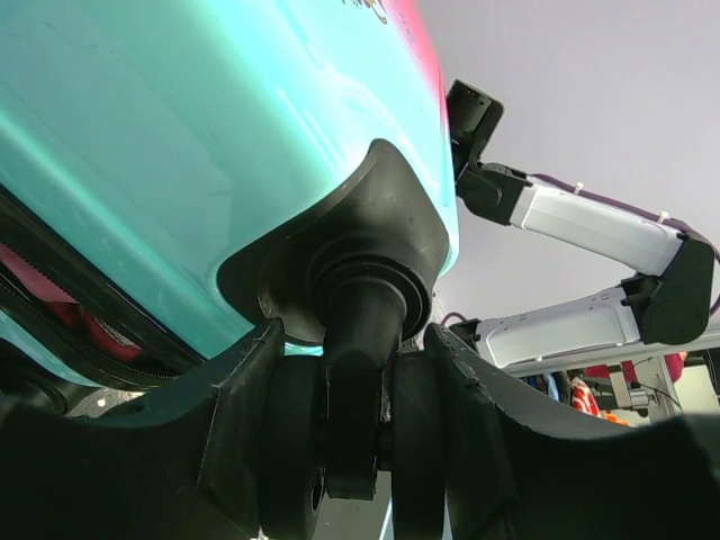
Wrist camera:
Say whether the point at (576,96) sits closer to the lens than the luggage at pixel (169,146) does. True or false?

False.

